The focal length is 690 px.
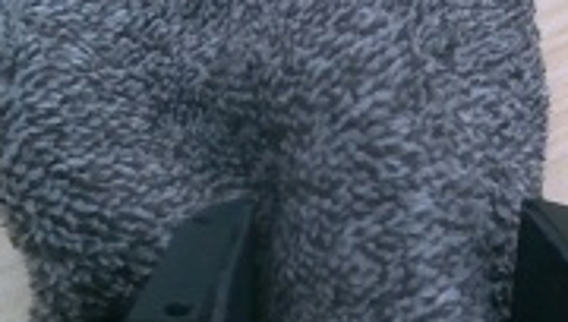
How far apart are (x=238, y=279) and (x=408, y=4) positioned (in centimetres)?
5.2

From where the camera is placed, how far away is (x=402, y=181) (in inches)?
3.49

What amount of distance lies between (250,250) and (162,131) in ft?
0.073

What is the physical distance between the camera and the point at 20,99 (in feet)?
0.299

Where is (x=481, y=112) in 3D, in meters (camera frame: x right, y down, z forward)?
(0.028, -0.007, 0.095)

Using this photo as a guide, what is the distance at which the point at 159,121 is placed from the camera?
3.76 inches

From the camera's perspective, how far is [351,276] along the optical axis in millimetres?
85

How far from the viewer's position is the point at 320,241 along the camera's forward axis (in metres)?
0.089

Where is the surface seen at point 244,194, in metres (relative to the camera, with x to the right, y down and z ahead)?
(-0.005, 0.004, 0.091)

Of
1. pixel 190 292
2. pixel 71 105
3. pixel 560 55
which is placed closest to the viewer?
pixel 190 292

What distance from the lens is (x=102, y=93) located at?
0.315 feet

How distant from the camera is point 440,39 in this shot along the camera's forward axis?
0.106 metres

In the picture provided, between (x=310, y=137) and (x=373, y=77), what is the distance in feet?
0.040

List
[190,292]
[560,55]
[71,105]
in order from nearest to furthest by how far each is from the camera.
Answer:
[190,292] → [71,105] → [560,55]

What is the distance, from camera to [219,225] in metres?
0.085

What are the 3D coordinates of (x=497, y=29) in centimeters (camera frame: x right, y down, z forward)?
(3.4, -2.1, 10.9)

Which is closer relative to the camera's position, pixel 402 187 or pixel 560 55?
pixel 402 187

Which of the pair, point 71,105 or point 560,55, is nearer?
point 71,105

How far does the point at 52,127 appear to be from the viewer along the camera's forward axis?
90 millimetres

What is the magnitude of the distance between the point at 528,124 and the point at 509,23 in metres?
0.018
